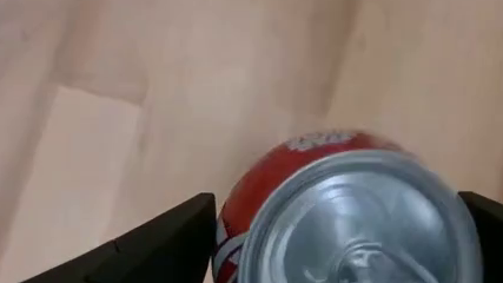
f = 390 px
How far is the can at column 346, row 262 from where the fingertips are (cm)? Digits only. 2.7
